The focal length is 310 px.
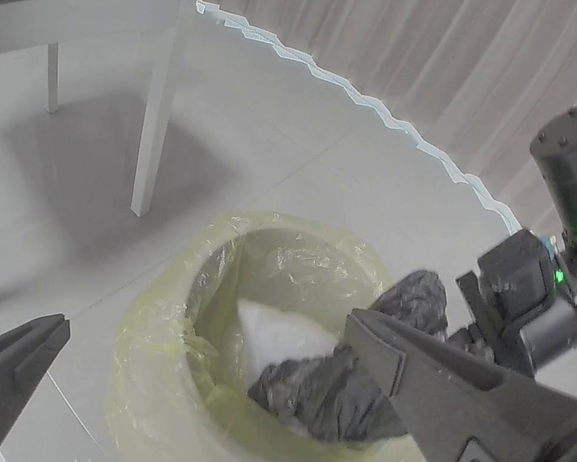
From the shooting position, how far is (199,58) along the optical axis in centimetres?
99.5

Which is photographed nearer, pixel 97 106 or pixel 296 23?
pixel 97 106

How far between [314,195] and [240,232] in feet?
1.677

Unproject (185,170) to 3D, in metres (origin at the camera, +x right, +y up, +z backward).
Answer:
(-0.221, 0.129, -0.629)

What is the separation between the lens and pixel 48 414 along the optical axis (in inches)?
11.27

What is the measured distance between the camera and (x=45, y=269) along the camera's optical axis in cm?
37.3

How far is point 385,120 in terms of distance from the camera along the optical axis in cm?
135.3

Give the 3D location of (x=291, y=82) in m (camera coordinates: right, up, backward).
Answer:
(0.034, 0.598, -1.177)

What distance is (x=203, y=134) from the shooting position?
72.7 cm

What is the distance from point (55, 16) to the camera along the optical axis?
0.483 ft

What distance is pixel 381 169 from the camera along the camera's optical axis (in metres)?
1.025

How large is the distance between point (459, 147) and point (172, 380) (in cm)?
143.4

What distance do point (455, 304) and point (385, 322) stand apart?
82.7cm

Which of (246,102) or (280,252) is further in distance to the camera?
(246,102)

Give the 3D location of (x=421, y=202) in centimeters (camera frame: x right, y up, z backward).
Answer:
(44.4, 8.0, -102.1)

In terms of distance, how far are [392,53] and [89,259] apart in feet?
4.493

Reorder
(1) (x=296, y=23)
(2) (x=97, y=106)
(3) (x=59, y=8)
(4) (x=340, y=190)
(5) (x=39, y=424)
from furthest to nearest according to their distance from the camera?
(1) (x=296, y=23) > (4) (x=340, y=190) > (2) (x=97, y=106) > (5) (x=39, y=424) > (3) (x=59, y=8)

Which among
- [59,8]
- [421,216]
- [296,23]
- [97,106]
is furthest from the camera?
[296,23]

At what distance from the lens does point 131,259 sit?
46.0 centimetres

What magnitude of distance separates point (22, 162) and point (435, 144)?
1.494m

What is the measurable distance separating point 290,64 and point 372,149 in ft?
2.033

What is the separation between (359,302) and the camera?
13.93 inches
